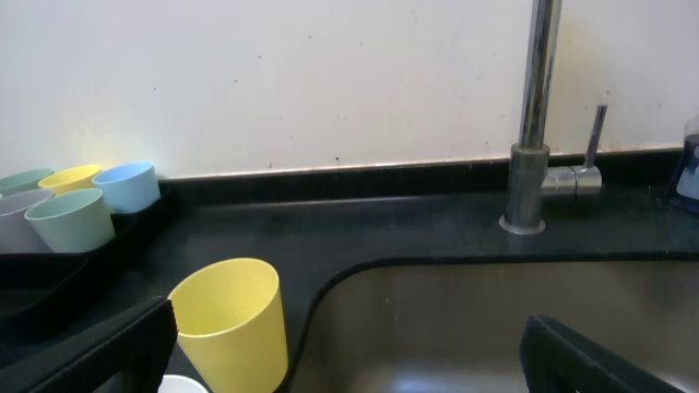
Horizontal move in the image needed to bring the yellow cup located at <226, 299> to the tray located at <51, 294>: left.
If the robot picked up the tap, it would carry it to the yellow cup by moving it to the left in the frame.
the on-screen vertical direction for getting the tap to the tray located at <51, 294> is down
